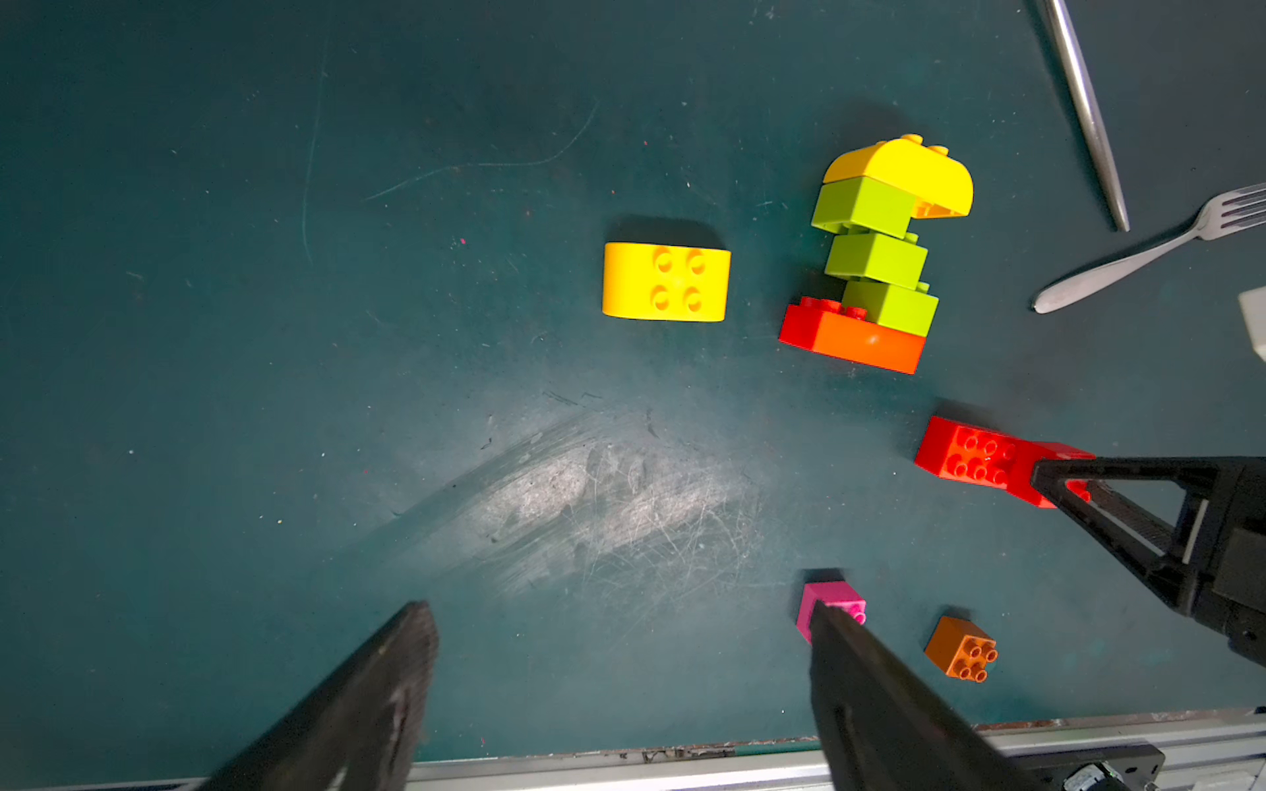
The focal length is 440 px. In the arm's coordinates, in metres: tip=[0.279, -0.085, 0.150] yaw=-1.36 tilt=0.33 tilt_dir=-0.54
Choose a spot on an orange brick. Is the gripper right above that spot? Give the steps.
Orange brick: pixel (960, 649)
Spot straight below the gripper: (563, 421)
Offset right in the image ≈ 0.271 m
Offset up in the image ≈ -0.173 m
Image right, in the arm's axes = (cos(yaw), sin(yaw)) = (cos(-1.36), sin(-1.36)) = (0.209, -0.978)
Image up, in the arm's axes = (-sin(yaw), cos(yaw)) = (0.978, 0.209)
Move = offset right · image right + offset up · image up = 0.271 · (0.209, -0.978) + (-0.173) · (0.978, 0.209) = (-0.113, -0.301) m
Target = tip + move = (0.279, -0.085) + (-0.113, -0.301) = (0.166, -0.386) m
Length of the move = √((-0.113)² + (-0.301)²) = 0.322 m
Lined up (within 0.02 m)? 0.322 ≥ 0.02, so no
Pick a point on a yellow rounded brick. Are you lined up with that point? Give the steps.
Yellow rounded brick: pixel (661, 284)
Spot straight below the gripper: (563, 421)
Offset right in the image ≈ 0.046 m
Offset up in the image ≈ 0.065 m
Image right, in the arm's axes = (cos(yaw), sin(yaw)) = (cos(-1.36), sin(-1.36)) = (0.209, -0.978)
Image up, in the arm's axes = (-sin(yaw), cos(yaw)) = (0.978, 0.209)
Move = offset right · image right + offset up · image up = 0.046 · (0.209, -0.978) + 0.065 · (0.978, 0.209) = (0.073, -0.031) m
Target = tip + move = (0.279, -0.085) + (0.073, -0.031) = (0.352, -0.116) m
Length of the move = √(0.073² + (-0.031)²) = 0.079 m
Lined up (within 0.02 m)? 0.079 ≥ 0.02, so no
